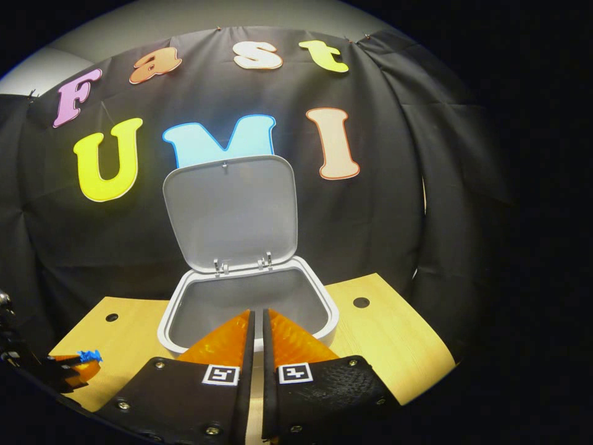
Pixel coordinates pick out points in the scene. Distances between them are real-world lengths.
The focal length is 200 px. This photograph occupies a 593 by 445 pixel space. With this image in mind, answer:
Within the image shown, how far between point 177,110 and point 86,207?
19.92 inches

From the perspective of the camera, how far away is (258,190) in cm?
28.3

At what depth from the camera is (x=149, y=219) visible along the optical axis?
0.490 meters

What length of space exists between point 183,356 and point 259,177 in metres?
0.260

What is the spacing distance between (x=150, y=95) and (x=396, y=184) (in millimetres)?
985

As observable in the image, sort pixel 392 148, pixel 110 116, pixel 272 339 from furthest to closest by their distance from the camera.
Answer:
1. pixel 392 148
2. pixel 110 116
3. pixel 272 339

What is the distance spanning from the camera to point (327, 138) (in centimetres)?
60.9

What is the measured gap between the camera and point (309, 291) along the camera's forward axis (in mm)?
265

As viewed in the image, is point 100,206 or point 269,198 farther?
point 100,206

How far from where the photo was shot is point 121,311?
16.27 inches

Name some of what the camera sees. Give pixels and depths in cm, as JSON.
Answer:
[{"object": "lighter grey open lid", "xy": [230, 214], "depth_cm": 28.5}]

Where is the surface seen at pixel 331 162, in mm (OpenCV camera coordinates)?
(123, -224, 630)

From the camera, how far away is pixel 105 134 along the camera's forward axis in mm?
367

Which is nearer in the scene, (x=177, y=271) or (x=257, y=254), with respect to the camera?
(x=257, y=254)

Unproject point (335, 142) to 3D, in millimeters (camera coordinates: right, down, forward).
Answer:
(142, -304, 620)

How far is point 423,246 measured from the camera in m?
0.781

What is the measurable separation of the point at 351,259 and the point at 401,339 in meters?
0.402

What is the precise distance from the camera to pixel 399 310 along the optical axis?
0.502 metres
